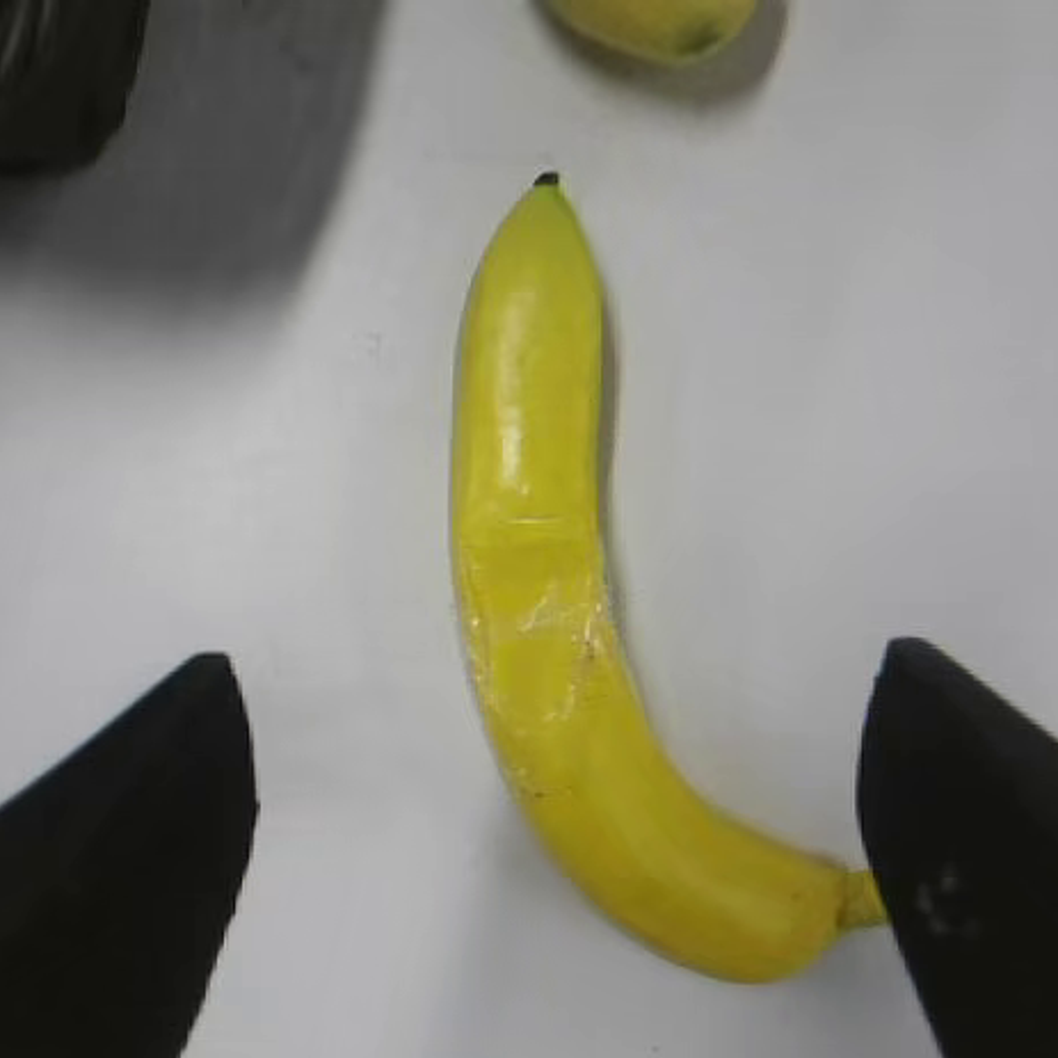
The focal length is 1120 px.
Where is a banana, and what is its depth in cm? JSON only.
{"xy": [720, 896], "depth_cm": 22.1}
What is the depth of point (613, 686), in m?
0.22
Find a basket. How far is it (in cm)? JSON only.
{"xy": [10, 85], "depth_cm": 17.8}
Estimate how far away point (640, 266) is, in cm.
25.1
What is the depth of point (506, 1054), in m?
0.24
